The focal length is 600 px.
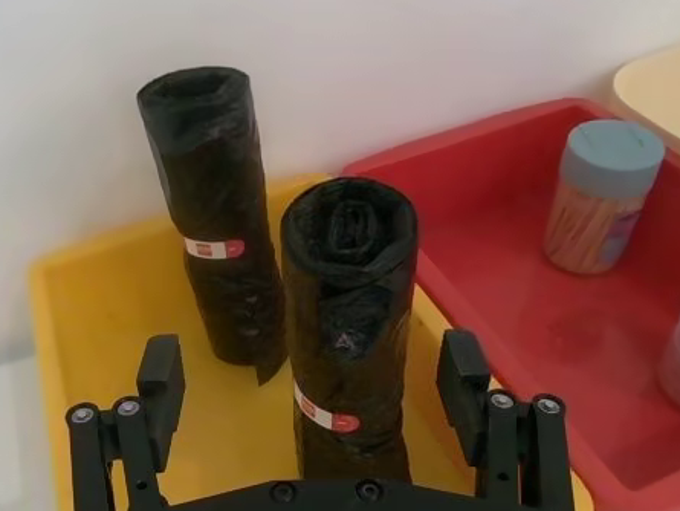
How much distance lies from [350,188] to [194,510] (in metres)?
0.115

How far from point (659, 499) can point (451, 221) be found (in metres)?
0.247

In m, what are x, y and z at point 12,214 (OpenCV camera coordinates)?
(-0.177, -0.022, 0.314)

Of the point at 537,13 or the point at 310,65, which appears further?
the point at 537,13

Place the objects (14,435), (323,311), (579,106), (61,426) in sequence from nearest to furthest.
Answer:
1. (323,311)
2. (61,426)
3. (14,435)
4. (579,106)

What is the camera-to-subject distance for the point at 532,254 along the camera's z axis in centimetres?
40.7

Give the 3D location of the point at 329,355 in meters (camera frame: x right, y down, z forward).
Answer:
(-0.003, 0.031, 0.182)

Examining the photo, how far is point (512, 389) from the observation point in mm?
229

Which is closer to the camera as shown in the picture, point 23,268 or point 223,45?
point 223,45

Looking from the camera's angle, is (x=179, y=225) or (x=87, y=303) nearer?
(x=179, y=225)

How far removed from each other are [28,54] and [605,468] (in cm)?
29.2

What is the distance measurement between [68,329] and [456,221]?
10.43 inches

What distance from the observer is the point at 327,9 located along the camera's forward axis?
31.7 cm

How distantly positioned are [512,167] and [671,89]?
146 mm

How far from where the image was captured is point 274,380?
337mm

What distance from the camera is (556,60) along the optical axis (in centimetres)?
41.3

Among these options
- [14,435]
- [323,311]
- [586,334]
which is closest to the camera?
[323,311]

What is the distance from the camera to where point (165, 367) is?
0.154 m

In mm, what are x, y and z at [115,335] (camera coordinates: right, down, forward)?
(-138, 49, 357)

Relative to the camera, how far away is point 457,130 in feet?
1.324

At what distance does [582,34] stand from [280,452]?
0.325 meters

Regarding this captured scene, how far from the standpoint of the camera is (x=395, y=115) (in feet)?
1.237

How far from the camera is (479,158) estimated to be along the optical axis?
406 millimetres
